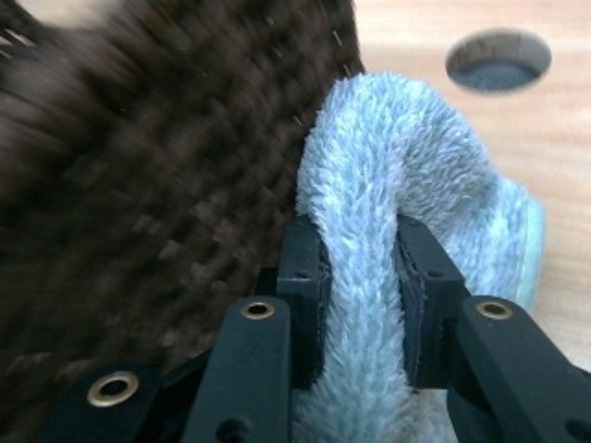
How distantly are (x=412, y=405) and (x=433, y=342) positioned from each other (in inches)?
0.61

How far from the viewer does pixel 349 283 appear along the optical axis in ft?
0.268

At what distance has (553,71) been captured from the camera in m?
0.185

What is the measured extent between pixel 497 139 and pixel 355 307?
13.3cm

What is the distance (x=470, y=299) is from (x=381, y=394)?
0.083ft

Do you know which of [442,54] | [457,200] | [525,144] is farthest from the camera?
[442,54]

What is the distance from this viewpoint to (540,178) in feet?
0.514

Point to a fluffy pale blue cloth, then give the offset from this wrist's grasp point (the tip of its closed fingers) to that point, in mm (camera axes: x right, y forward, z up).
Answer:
(390,174), offset (6, -22, 17)

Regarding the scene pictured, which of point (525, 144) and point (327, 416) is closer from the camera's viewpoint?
point (327, 416)

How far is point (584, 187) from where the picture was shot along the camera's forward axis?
149mm

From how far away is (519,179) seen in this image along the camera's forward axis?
159 mm

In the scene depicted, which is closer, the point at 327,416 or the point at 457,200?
the point at 327,416

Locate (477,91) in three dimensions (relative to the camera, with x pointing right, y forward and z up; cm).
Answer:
(9.0, 19.3, 6.4)

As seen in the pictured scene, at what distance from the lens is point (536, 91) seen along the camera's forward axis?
0.595 ft

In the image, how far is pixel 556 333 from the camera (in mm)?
125

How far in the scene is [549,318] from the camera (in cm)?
12.8

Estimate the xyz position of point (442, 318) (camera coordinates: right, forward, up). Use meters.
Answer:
(0.027, 0.073, -0.018)

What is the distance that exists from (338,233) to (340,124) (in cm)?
2.7
